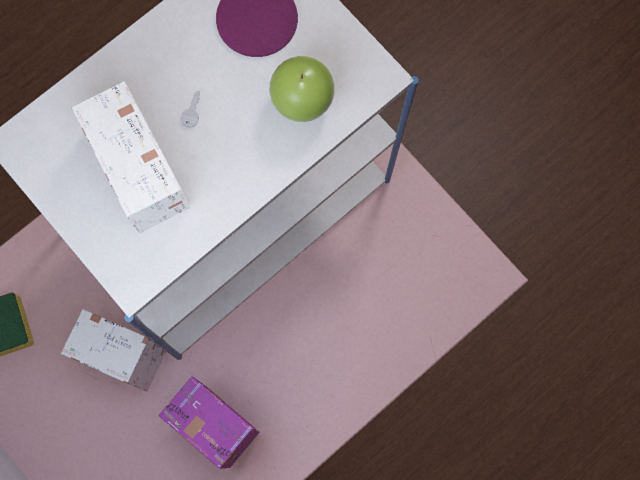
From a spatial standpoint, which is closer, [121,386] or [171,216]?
[171,216]

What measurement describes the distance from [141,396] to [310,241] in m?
0.320

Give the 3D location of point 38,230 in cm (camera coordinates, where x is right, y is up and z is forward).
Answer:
(-40.5, 1.4, 142.8)

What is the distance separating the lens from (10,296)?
4.497ft

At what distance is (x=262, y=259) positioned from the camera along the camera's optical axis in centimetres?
140.8

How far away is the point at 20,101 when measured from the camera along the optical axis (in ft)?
7.771

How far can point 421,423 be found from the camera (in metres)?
2.212

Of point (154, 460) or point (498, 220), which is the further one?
point (498, 220)

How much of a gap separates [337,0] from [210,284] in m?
0.372

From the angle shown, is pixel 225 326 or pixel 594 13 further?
pixel 594 13

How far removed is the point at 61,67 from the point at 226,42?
1433mm

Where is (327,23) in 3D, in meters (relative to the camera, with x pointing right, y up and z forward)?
(0.008, 0.235, 1.079)

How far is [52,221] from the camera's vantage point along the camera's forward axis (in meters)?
1.029

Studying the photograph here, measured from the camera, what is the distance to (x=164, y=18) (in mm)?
1079

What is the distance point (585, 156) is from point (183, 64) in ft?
4.920

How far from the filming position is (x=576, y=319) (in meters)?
2.266

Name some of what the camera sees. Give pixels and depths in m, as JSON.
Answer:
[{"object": "key", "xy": [191, 112], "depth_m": 1.052}]

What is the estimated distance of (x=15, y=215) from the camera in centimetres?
230.8
